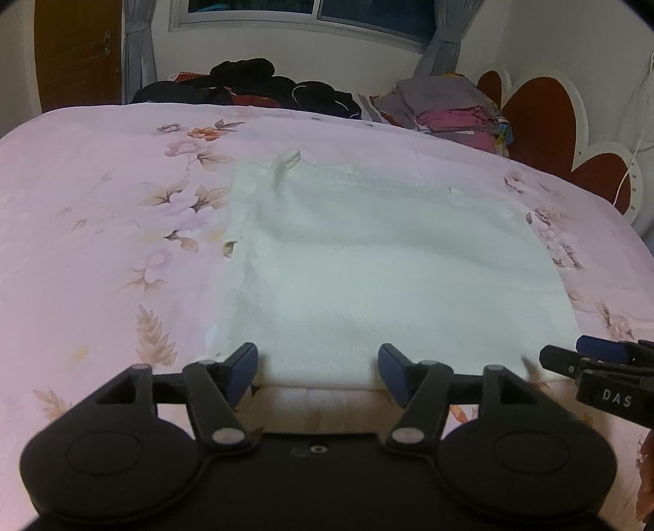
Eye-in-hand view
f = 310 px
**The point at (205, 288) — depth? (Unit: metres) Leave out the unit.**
0.223

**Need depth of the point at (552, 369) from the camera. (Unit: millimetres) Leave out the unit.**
171

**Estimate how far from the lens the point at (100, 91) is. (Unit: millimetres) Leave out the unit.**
1350

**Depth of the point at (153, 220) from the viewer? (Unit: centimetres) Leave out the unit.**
26.2

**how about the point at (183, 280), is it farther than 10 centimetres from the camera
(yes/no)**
Yes.

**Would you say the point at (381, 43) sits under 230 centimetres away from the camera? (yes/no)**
Yes.

